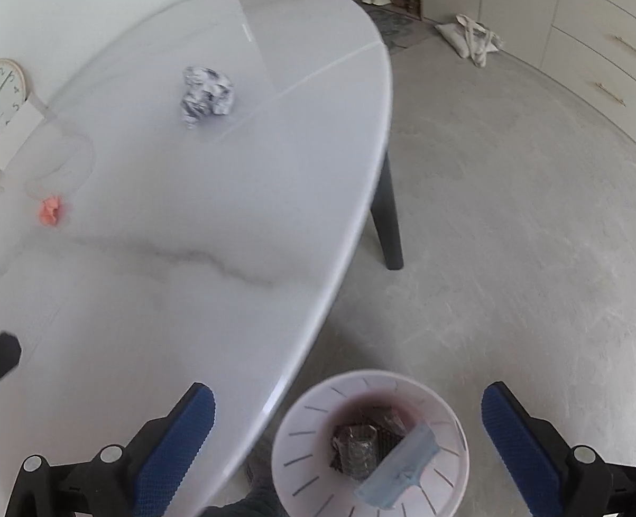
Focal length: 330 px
What's the distance to the face mask near (x=401, y=467) from the camera position, in cm? Number only.
=> 42.7
what is distance of the cloth bag near (x=472, y=36) to the camera
Use cm. Number only.
=> 129.1
Determine whether the white trash bin near (x=306, y=481) is positioned farther from the camera than the spot at pixel (x=394, y=403). Yes or no?
=> no
depth from camera for the spot at pixel (x=380, y=279)
Use cm. Number only.
=> 99.1
Estimate the camera's range to the spot at pixel (x=462, y=129). Use cm. Number only.
=> 116.5
What's the camera's distance to the spot at pixel (x=541, y=122), in cm? Number only.
=> 110.7
how far apart the white trash bin near (x=306, y=481) and the spot at pixel (x=380, y=279)
Use cm. Number only.
=> 67.7
